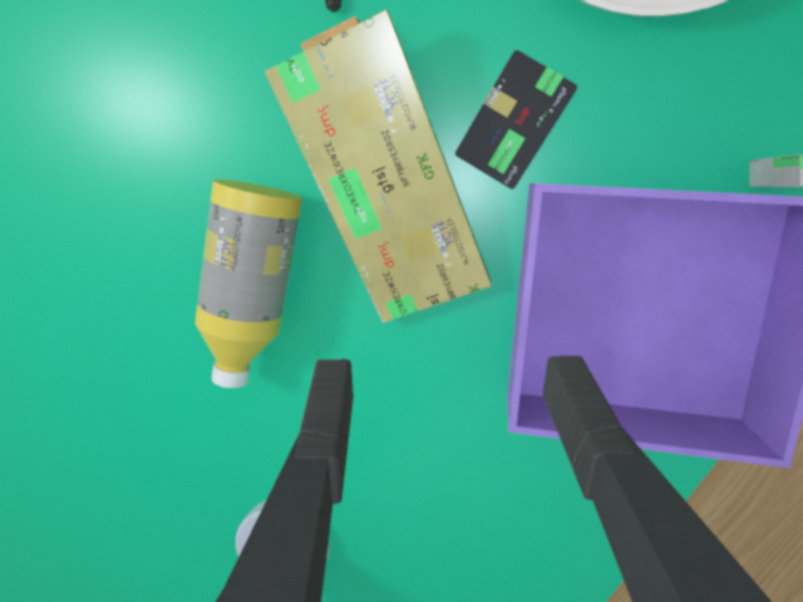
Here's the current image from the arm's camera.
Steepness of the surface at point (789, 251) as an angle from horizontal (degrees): 90 degrees
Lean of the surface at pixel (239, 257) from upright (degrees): 77 degrees
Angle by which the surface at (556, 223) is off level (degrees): 0 degrees
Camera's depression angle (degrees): 74 degrees
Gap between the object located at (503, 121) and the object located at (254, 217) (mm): 124 millimetres
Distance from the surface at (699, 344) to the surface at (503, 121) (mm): 227 millimetres
